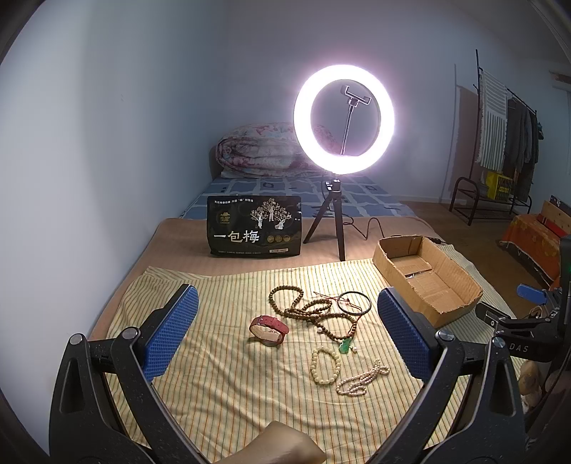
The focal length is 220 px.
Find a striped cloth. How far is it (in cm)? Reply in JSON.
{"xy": [225, 386], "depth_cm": 24.5}
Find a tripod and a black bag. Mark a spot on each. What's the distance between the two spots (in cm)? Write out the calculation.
Tripod: pixel (334, 187), depth ~ 51.7 cm
Black bag: pixel (244, 226), depth ~ 52.2 cm
Offset across the image ~ 23.4 cm
Depth offset = 52.2 - 51.7 = 0.5 cm
Straight-line distance = sqrt(offset across the image**2 + depth offset**2) = sqrt(23.4**2 + 0.5**2) = 23.4 cm
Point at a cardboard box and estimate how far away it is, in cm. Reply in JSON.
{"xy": [431, 282], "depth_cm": 43.0}
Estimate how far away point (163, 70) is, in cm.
51.9
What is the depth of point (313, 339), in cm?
32.8
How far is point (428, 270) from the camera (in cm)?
47.1
